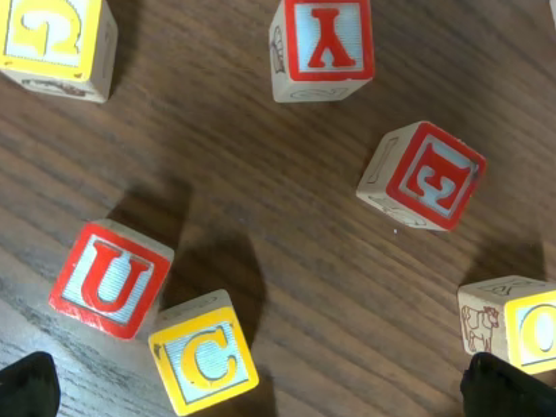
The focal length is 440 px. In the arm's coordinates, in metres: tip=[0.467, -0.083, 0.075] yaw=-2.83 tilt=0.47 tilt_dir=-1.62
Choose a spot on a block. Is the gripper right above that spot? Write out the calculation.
Block: pixel (197, 344)
Spot straight below the gripper: (227, 323)
Error right in the picture ≈ -0.010 m
Error up in the picture ≈ -0.007 m
Picture right, in the arm's axes = (cos(yaw), sin(yaw)) = (cos(-2.83), sin(-2.83)) = (-0.952, -0.307)
Picture up, in the arm's axes = (-sin(yaw), cos(yaw)) = (0.307, -0.952)
Move = error right × picture right + error up × picture up = -0.010 × (-0.952, -0.307) + (-0.007) × (0.307, -0.952) = (0.007, 0.010) m
Target = tip + move = (0.467, -0.083) + (0.007, 0.010) = (0.474, -0.073) m
Distance to move = √(0.007² + 0.010²) = 0.012 m
Lined up (within 0.02 m)? 0.012 < 0.02, so yes
